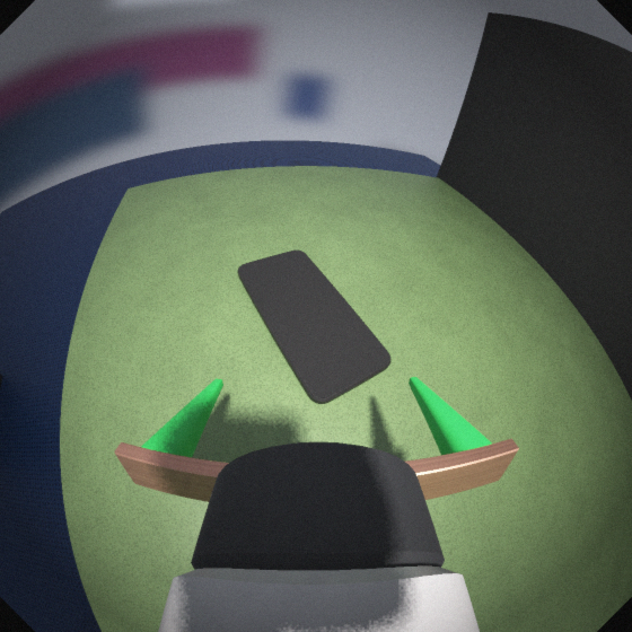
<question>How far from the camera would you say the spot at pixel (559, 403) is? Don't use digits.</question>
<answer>twenty centimetres</answer>
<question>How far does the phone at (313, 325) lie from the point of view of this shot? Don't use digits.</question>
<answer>twenty-one centimetres</answer>
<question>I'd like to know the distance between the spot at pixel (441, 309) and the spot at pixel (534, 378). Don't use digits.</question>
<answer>fourteen centimetres</answer>
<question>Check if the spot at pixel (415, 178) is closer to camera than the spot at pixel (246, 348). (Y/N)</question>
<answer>N</answer>
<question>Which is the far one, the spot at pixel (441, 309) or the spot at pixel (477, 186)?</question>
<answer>the spot at pixel (477, 186)</answer>
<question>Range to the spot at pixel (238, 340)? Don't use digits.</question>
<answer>twenty centimetres</answer>
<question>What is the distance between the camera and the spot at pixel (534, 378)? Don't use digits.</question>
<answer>twenty-one centimetres</answer>
